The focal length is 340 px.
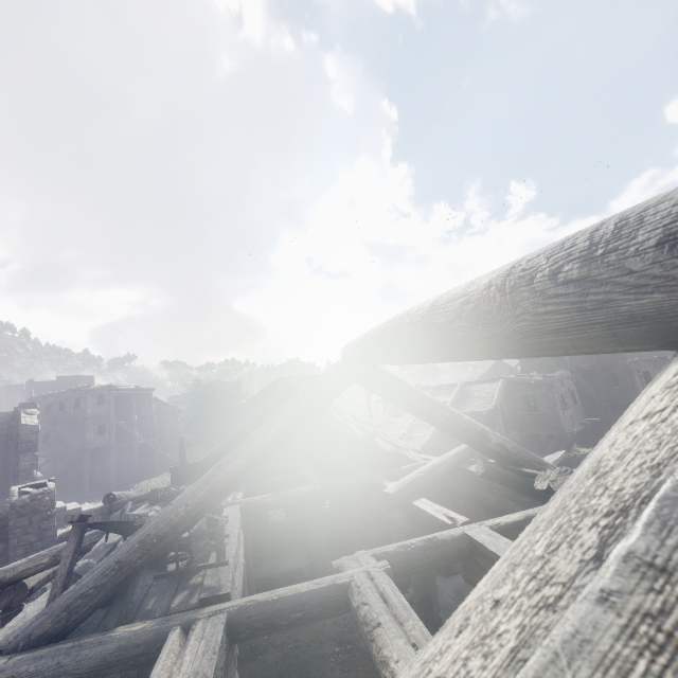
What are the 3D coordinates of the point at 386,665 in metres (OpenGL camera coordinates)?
(0.43, -3.01, -3.12)

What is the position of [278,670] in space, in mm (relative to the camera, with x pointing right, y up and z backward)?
(-1335, -7256, -7430)

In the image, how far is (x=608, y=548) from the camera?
468 mm

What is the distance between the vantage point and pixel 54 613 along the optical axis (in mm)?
3904

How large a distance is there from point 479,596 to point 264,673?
31.8 feet

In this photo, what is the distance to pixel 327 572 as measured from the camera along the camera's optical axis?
35.8 feet

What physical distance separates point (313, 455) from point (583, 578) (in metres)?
14.2

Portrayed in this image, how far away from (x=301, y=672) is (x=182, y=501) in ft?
18.2

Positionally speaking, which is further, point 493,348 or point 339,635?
point 339,635

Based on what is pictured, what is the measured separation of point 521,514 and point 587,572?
6.57 meters

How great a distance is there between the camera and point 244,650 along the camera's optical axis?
26.5ft

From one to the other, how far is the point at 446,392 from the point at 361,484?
13373 millimetres

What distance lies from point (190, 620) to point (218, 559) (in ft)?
2.99

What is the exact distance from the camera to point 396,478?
9969 mm

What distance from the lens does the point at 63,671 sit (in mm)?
3629

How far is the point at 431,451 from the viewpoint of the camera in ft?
57.2

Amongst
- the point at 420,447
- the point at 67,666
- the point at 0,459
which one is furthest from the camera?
the point at 0,459

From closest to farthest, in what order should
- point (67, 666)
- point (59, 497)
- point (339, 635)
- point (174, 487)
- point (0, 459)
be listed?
1. point (67, 666)
2. point (339, 635)
3. point (174, 487)
4. point (0, 459)
5. point (59, 497)

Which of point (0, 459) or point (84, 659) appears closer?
point (84, 659)

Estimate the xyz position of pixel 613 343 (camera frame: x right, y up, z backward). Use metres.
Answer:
(0.82, -0.01, -1.02)

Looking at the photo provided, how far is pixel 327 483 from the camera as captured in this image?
31.6 feet

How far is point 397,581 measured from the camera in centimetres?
965

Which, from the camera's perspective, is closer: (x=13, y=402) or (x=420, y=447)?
(x=420, y=447)
